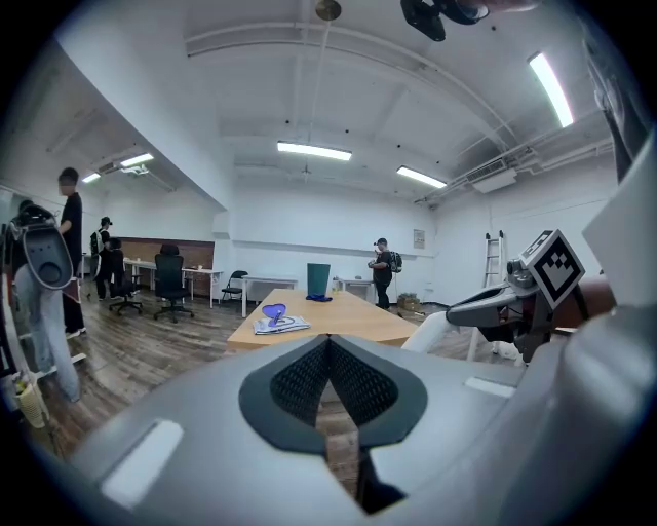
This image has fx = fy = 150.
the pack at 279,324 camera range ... 22 in
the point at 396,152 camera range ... 105 in
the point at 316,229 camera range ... 143 in
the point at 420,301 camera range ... 164 in
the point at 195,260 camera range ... 122 in
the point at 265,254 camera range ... 137 in
